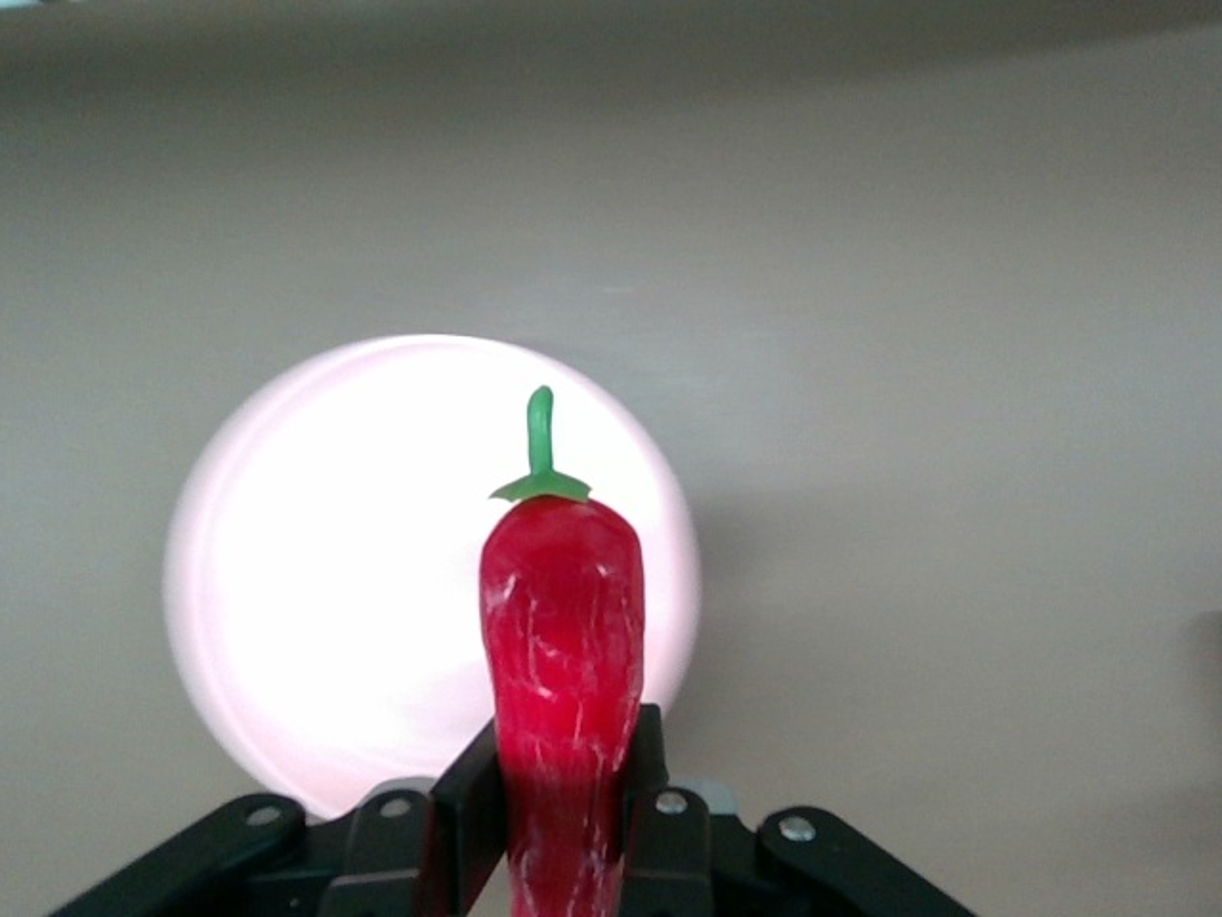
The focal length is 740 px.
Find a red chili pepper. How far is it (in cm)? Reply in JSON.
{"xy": [562, 572], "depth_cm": 13.0}
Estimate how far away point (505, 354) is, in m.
0.297
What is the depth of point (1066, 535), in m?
0.329
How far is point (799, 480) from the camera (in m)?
0.324
